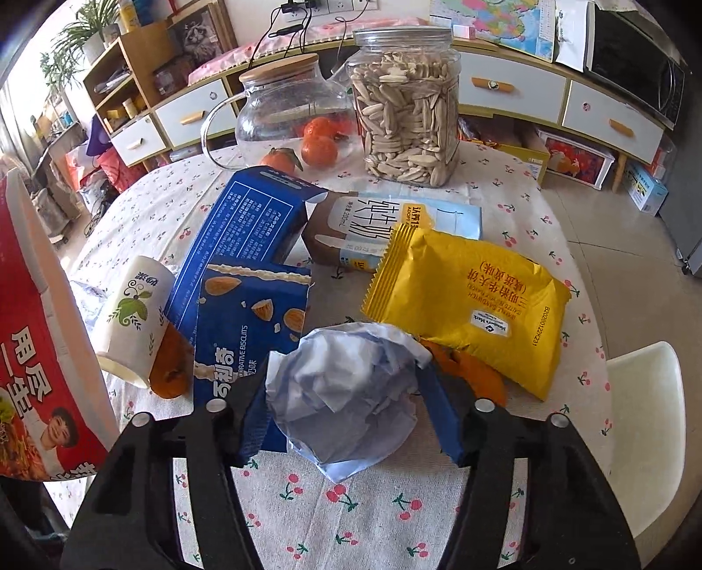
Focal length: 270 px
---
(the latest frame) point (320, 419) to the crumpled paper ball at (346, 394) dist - 19 mm
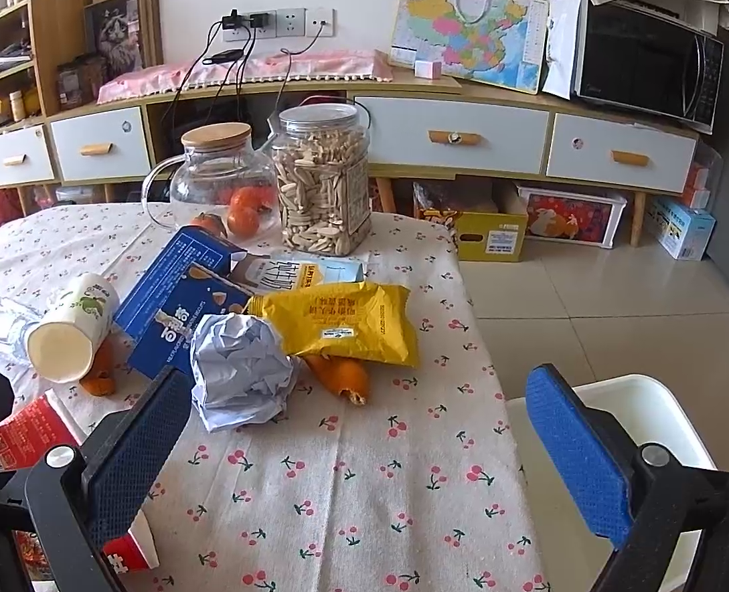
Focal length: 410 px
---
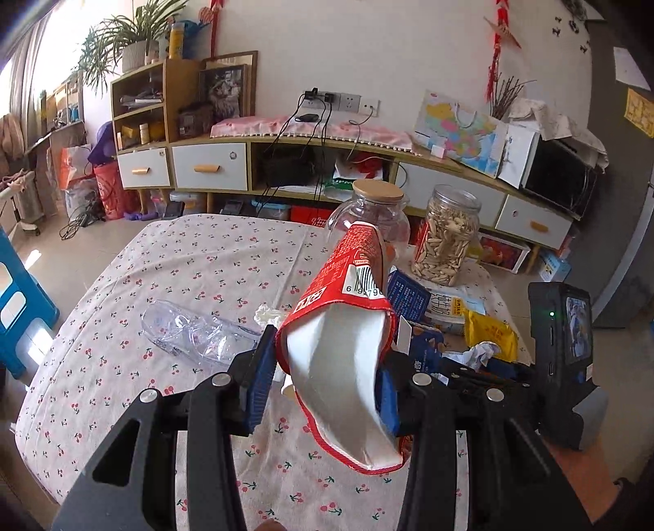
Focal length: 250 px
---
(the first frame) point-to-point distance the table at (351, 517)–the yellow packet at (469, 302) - 134 mm
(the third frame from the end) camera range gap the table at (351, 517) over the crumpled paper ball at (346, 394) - 26 mm
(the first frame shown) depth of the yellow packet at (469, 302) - 133 mm
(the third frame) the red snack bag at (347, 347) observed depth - 94 mm
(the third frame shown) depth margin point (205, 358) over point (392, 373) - 138 mm
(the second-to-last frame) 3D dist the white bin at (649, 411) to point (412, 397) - 275 mm
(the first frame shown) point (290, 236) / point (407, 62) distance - 160 mm
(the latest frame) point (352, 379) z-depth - 91 mm
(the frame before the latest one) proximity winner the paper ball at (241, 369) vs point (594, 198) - the paper ball at (241, 369)
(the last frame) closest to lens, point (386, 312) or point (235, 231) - point (386, 312)
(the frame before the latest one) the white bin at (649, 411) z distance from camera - 349 mm
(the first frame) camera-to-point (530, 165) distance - 599 mm
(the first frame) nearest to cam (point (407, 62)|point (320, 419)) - point (320, 419)
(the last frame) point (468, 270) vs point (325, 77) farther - point (325, 77)
